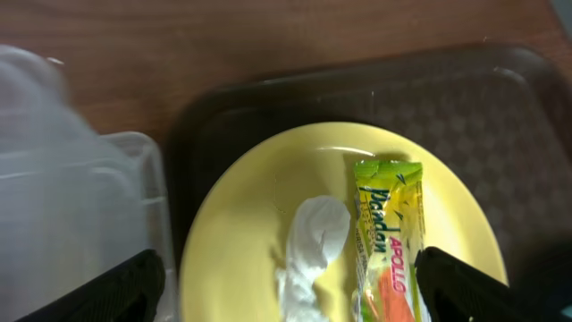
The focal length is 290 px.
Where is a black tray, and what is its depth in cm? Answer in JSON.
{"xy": [475, 101], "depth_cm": 22.8}
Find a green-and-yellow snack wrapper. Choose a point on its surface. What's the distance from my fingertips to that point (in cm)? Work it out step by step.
Where the fingertips would meet: pixel (285, 264), depth ≈ 9.5 cm
Green-and-yellow snack wrapper: pixel (390, 224), depth ≈ 18.3 cm
Ahead = object depth − fingertip depth = 18.3 − 9.5 = 8.8 cm
Right of the fingertips ≈ 6.5 cm
Down from the fingertips ≈ 0.6 cm
Straight-line distance = √(ahead² + right² + down²) = √(8.8² + 6.5² + 0.6²) = 11.0 cm
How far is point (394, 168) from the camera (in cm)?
18.8
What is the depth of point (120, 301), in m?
0.075
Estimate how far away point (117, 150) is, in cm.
18.9
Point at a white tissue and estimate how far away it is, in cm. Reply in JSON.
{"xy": [320, 224], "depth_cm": 16.4}
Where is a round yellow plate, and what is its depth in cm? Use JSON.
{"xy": [295, 168], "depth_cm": 19.2}
